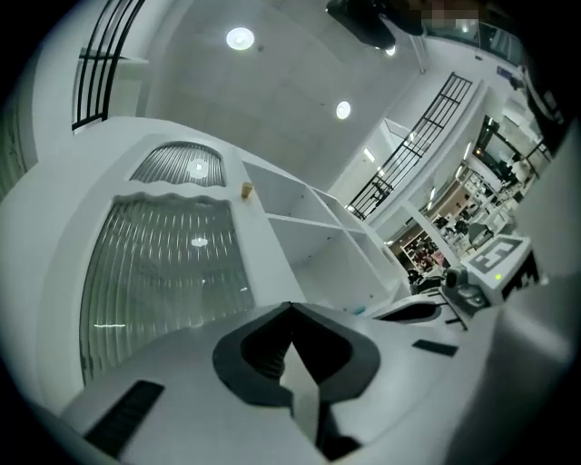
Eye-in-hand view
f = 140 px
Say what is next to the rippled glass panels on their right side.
white open shelves

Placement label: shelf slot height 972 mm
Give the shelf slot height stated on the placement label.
972 mm

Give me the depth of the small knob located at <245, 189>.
0.21 metres

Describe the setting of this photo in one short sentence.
It is a bright indoor space with white walls, ceiling lights and black railings.

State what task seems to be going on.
possibly opening a cabinet door

